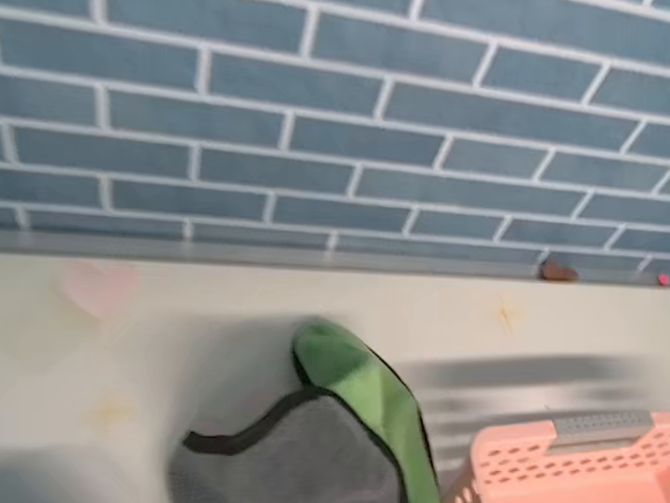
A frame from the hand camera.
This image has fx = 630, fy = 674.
Tell me if the spot at pixel (385,11) is beyond 0.6m from the camera. Reply YES or NO.
NO
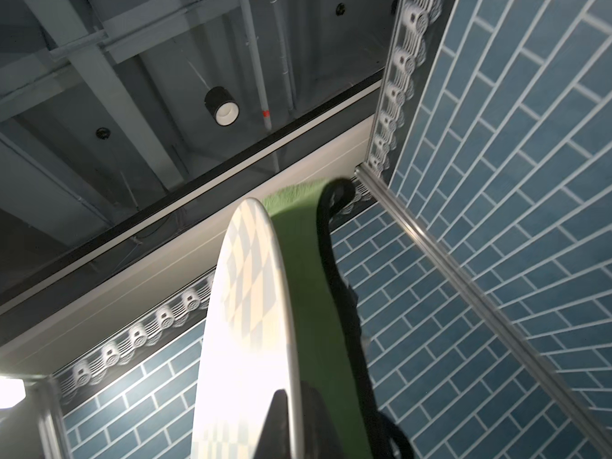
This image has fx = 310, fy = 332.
Tell me if the spot at pixel (173,20) is beyond 0.8m from the camera. Reply YES or NO.
YES
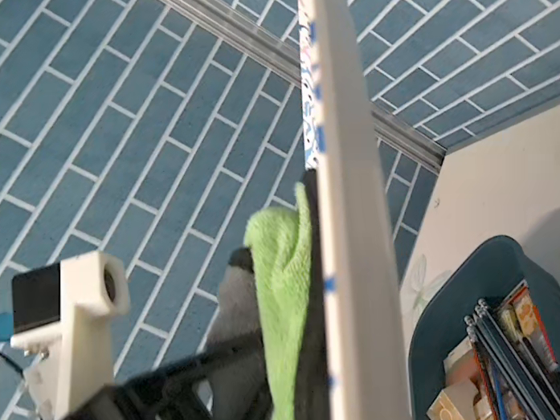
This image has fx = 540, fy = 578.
Tell me if the spot at pixel (60,201) is beyond 0.3m from the camera. Reply YES or NO.
YES
